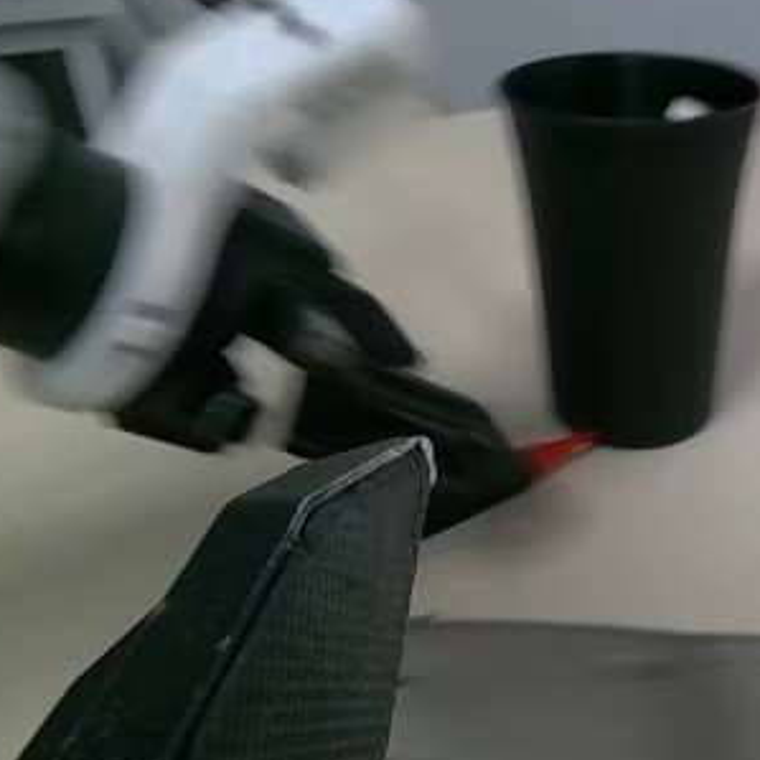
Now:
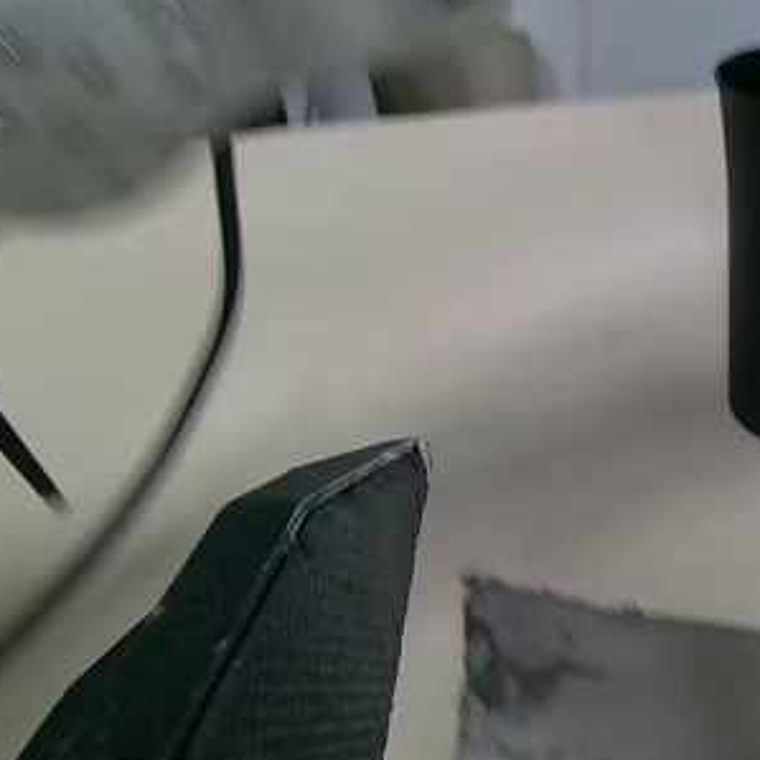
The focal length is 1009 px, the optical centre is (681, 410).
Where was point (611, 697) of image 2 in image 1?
[429, 702]
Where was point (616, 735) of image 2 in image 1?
[438, 739]
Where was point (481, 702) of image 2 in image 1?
hidden
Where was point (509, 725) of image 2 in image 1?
hidden
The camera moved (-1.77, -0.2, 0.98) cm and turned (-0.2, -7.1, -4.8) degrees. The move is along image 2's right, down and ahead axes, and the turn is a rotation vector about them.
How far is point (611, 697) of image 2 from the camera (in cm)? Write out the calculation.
Match in image 1: (429, 702)
Lens distortion: small
Without the rotation = (429, 702) rotated by (0.2, 7.1, 4.8) degrees = (536, 675)
Parallax in x = 536 - 611 = -75 px
Pixels from centre = 536 - 681 = -145 px
Depth = (focal length × move right - pixels from centre × move ahead) / parallax = (1009 × (-1.77) - (-145) × 0.98) / (-75) = (-1785.93 - (-142.1)) / (-75) = -1643.83 / (-75) = 21.9 cm
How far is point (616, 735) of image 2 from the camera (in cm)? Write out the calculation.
Match in image 1: (438, 739)
Lens distortion: small
Without the rotation = (438, 739) rotated by (0.2, 7.1, 4.8) degrees = (542, 712)
Parallax in x = 542 - 616 = -74 px
Pixels from centre = 542 - 681 = -139 px
Depth = (focal length × move right - pixels from centre × move ahead) / parallax = (1009 × (-1.77) - (-139) × 0.98) / (-74) = (-1785.93 - (-136.22)) / (-74) = -1649.71 / (-74) = 22.3 cm
